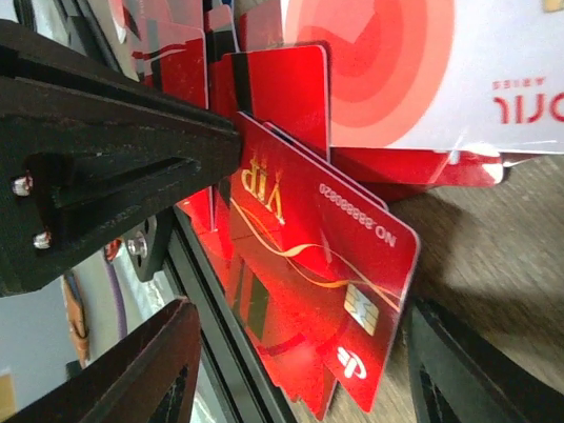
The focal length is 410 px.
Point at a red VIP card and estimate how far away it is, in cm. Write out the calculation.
Location: (260, 25)
Opposite edges: (258, 5), (262, 48)
Apparent span = sqrt((262 - 258)^2 + (48 - 5)^2) = 43 px
Actual span ≈ 1.4 cm
Distance from the camera = focal length * actual span / apparent span = 410 * 1.4 / 43 = 13.3 cm
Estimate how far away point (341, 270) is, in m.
0.107
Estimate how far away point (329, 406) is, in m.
0.133
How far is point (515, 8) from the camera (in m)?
0.069
